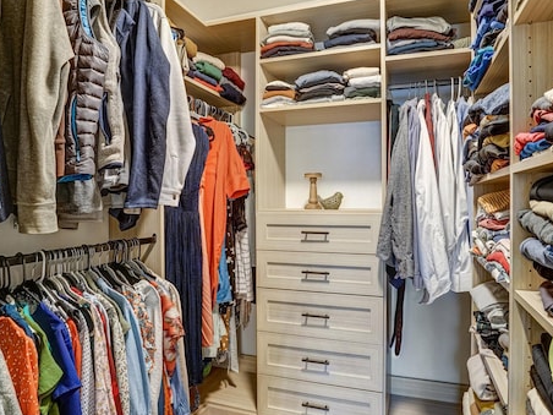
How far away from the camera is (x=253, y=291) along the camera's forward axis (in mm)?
2195

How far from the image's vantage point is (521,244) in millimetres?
783

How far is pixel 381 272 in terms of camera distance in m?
1.69

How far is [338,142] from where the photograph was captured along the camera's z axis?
2.16 m

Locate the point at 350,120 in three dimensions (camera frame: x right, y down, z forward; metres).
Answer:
(0.44, -0.52, 2.10)

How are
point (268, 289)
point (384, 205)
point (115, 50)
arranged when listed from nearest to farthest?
point (115, 50), point (384, 205), point (268, 289)

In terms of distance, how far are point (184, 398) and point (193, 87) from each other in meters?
1.44

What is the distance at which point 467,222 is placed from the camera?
4.86 ft

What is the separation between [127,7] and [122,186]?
0.63m

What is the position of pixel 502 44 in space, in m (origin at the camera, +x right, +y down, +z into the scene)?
(0.64, -0.46, 0.97)

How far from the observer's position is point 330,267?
178 cm

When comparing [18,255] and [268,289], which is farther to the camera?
[268,289]

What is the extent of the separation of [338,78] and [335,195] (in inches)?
24.7

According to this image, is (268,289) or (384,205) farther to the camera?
(268,289)

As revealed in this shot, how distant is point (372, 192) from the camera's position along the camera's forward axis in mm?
2102

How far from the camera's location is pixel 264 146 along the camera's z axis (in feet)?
6.59

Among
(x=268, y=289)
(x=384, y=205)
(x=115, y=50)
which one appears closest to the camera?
(x=115, y=50)

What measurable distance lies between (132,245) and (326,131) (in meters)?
1.28

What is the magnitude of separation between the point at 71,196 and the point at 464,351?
2.05 m

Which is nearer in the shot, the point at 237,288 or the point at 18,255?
the point at 18,255

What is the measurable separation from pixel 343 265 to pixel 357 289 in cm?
13

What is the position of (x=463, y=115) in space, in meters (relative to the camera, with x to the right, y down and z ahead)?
(0.81, -0.40, 1.50)

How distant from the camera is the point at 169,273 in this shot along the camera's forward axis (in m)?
1.66
